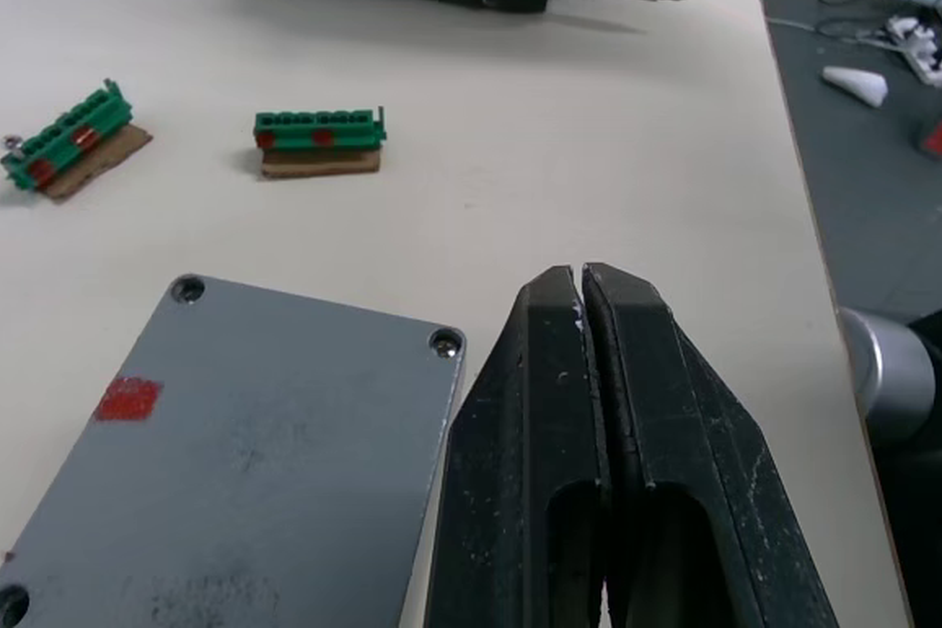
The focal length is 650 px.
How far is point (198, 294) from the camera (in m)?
0.148
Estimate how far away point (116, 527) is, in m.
0.114
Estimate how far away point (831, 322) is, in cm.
22.3
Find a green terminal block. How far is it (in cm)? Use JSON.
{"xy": [48, 154], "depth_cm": 21.6}
